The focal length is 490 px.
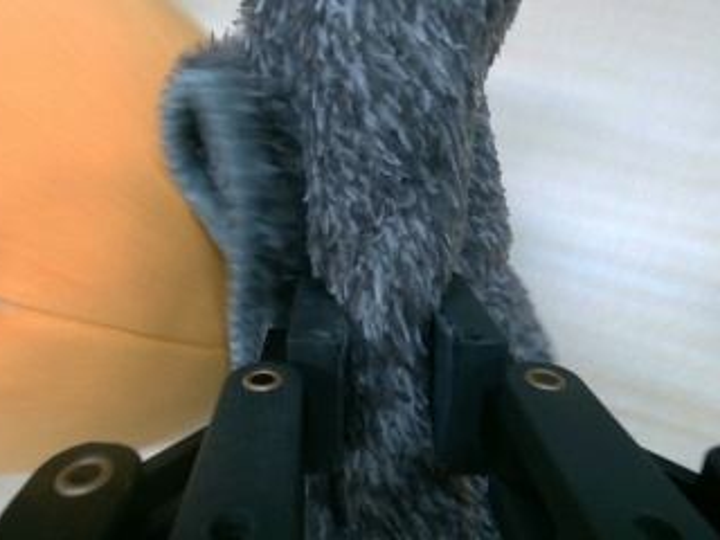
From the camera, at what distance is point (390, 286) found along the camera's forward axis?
8.0 cm

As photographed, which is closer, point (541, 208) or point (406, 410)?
point (406, 410)

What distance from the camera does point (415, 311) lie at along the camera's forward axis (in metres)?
0.081

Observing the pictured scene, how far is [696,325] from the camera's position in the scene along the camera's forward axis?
16.0 centimetres

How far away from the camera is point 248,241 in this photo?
0.295 ft

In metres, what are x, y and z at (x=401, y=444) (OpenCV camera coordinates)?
(0.007, 0.029, 0.081)

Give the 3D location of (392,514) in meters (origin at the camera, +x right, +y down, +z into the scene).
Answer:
(0.005, 0.041, 0.081)

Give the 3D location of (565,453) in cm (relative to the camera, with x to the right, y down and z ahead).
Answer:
(2.3, 2.1, 5.6)

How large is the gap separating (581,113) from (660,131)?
2.8 centimetres

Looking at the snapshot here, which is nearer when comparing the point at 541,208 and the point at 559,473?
the point at 559,473

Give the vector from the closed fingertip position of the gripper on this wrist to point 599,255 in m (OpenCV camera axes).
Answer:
(0.078, -0.013, 0.056)

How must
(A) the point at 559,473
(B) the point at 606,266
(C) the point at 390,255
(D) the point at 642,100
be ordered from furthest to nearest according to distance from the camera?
(D) the point at 642,100 > (B) the point at 606,266 > (C) the point at 390,255 > (A) the point at 559,473

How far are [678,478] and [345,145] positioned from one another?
6.5cm

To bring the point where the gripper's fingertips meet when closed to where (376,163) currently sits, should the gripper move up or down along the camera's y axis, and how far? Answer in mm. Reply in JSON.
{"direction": "up", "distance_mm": 26}

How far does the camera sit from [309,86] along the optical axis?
78 mm

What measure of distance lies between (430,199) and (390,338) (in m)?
0.024

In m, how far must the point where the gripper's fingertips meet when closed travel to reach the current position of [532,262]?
0.079

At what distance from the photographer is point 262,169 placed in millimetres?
88

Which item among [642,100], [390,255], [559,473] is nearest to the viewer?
[559,473]

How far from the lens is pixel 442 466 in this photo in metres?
0.081

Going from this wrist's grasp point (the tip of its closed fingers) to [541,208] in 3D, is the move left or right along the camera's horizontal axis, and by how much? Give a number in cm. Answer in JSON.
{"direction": "right", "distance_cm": 6.0}

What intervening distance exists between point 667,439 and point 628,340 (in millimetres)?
30

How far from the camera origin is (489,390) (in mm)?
75

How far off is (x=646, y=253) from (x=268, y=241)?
137mm

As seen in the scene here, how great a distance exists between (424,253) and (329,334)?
0.069ft

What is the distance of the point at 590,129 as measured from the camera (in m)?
0.184

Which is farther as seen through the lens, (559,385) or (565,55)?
(565,55)
